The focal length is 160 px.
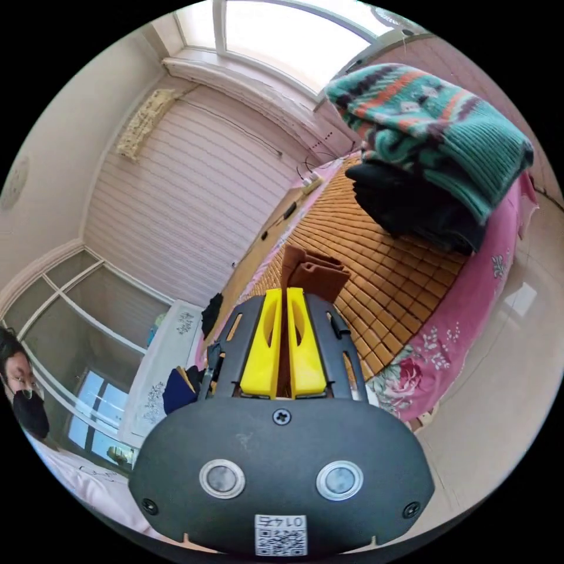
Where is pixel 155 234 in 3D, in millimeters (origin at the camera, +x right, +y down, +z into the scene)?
(-1634, -688, 1714)

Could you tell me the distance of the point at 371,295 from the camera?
12.98 inches

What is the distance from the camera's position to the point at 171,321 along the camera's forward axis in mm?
1822

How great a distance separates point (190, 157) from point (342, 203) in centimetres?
193.8

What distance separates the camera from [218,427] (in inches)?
1.58

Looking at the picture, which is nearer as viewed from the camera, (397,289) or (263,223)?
(397,289)

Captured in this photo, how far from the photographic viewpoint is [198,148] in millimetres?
1366

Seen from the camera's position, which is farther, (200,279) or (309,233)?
(200,279)

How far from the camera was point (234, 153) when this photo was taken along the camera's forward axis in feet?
4.940

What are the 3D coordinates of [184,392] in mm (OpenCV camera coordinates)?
(-587, 627, 773)

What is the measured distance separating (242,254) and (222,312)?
2.852 ft

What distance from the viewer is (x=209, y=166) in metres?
1.516

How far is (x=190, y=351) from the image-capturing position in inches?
65.24

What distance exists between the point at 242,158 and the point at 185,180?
2.386ft

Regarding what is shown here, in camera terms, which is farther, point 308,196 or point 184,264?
point 184,264

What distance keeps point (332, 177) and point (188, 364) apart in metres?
2.098

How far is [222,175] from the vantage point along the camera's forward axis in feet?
5.288

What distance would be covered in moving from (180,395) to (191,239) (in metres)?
1.779

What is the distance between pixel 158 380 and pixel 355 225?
6.244ft

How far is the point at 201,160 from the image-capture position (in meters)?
1.452

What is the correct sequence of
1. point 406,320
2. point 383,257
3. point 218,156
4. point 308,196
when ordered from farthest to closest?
point 218,156, point 308,196, point 383,257, point 406,320

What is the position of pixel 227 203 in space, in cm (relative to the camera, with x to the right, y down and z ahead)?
(-66.3, -102.0, 179.2)

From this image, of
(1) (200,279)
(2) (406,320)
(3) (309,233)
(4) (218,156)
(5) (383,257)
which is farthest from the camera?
(1) (200,279)
